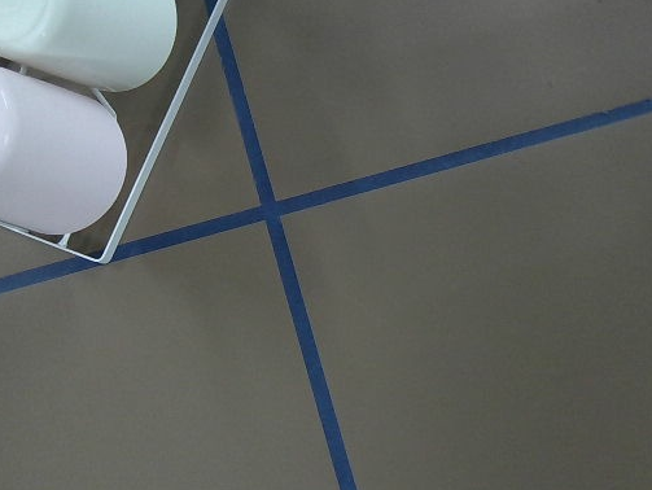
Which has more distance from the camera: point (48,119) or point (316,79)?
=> Point (316,79).
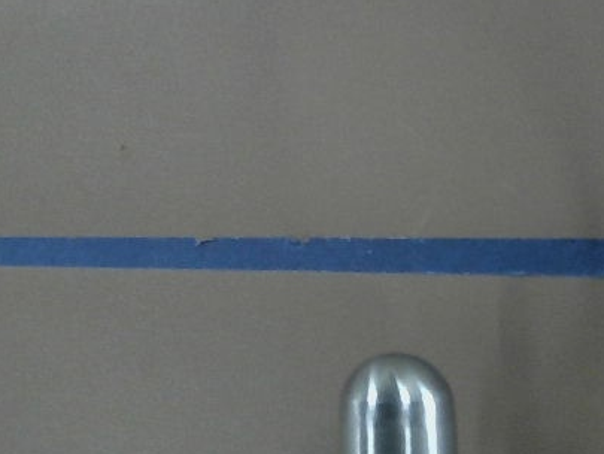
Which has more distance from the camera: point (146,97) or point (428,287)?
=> Point (146,97).
